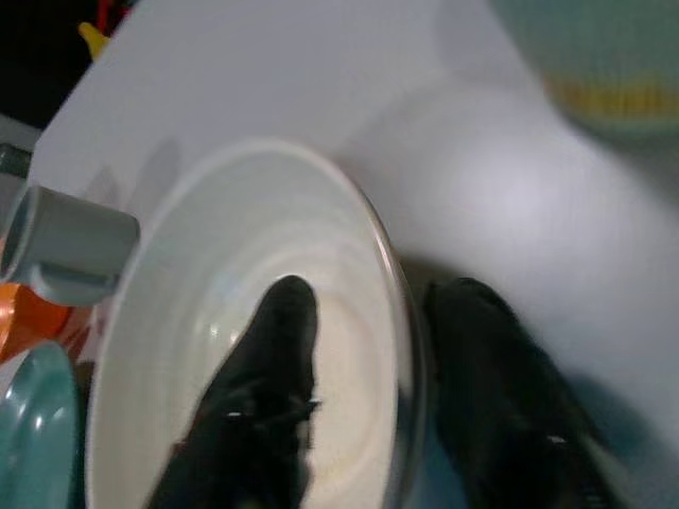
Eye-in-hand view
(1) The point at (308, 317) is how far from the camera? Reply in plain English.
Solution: In camera coordinates, the point at (308, 317) has a depth of 92 mm.
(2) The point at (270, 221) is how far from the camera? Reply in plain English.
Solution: In camera coordinates, the point at (270, 221) has a depth of 174 mm.
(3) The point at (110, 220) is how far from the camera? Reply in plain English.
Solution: In camera coordinates, the point at (110, 220) has a depth of 339 mm.
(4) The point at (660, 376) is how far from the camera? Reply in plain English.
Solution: In camera coordinates, the point at (660, 376) has a depth of 107 mm.
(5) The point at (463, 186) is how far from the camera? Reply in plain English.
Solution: In camera coordinates, the point at (463, 186) has a depth of 159 mm.
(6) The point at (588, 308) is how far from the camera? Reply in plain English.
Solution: In camera coordinates, the point at (588, 308) has a depth of 121 mm.
